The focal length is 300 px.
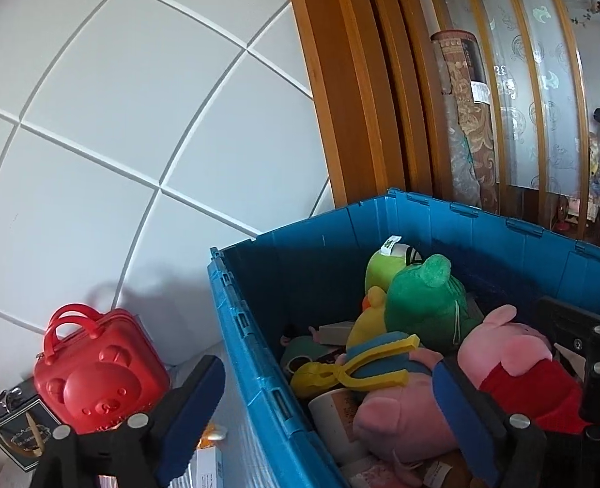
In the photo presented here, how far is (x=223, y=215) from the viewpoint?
2.342ft

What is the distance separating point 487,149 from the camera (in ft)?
3.22

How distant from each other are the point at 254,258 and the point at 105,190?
1.230 ft

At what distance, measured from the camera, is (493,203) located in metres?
1.05

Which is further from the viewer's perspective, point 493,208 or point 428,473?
point 493,208

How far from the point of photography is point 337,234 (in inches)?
23.35

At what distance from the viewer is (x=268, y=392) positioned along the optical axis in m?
0.18

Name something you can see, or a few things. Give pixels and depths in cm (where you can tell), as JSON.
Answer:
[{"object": "green frog hood", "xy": [424, 305], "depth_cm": 32.4}, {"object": "small dark box", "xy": [22, 431]}, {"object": "blue crate", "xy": [259, 363], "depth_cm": 21.3}, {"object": "small red-and-white box", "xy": [211, 480], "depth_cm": 35.4}, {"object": "red bear-shaped case", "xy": [100, 373], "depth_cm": 43.9}]

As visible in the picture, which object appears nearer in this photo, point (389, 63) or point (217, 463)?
point (217, 463)

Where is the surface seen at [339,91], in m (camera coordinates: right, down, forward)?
(0.091, -0.394, 0.690)

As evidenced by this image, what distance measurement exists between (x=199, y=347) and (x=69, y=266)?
1.316 ft

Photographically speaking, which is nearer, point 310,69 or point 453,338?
point 453,338

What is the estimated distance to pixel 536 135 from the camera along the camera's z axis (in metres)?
0.95

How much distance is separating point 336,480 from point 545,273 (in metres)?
0.37

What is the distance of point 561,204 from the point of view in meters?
2.15

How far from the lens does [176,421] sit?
0.07m

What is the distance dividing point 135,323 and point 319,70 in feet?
2.35

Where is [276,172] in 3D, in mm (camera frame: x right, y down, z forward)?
(-63, -188, 765)
